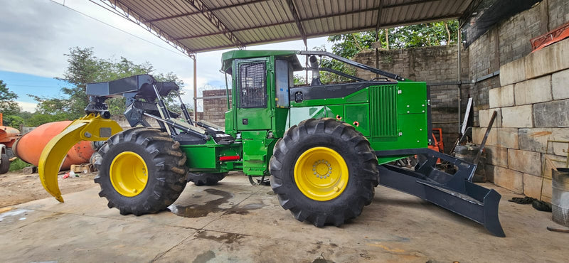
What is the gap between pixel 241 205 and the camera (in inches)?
154

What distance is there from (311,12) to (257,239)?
24.1ft

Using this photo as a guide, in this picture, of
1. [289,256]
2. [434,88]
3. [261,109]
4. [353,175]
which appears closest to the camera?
[289,256]

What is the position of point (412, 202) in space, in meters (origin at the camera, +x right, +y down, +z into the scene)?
(2.17, 1.22, 3.92)

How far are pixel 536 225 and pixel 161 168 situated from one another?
5043 millimetres

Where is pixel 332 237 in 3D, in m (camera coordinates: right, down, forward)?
(0.55, 1.21, 2.64)

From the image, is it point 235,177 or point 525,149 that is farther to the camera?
point 235,177

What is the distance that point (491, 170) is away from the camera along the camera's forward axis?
503 cm

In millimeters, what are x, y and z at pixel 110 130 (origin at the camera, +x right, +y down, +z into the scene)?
(-3291, -20, 4355)

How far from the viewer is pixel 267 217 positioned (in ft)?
10.9

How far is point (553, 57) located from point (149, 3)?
958cm

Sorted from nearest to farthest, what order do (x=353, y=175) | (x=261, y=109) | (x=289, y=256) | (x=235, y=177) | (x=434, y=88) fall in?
(x=289, y=256) < (x=353, y=175) < (x=261, y=109) < (x=235, y=177) < (x=434, y=88)

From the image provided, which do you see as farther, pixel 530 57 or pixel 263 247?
pixel 530 57

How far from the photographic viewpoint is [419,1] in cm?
698

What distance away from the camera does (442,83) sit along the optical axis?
7.44 metres

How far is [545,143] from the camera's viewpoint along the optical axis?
370cm

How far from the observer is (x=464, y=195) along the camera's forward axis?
3.12 meters

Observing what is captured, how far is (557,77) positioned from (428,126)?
6.63 ft

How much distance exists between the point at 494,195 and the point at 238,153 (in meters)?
3.47

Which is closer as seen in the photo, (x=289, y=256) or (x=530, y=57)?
(x=289, y=256)

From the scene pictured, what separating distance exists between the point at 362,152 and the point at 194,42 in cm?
925

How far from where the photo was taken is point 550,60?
3512mm

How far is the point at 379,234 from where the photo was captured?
271 centimetres
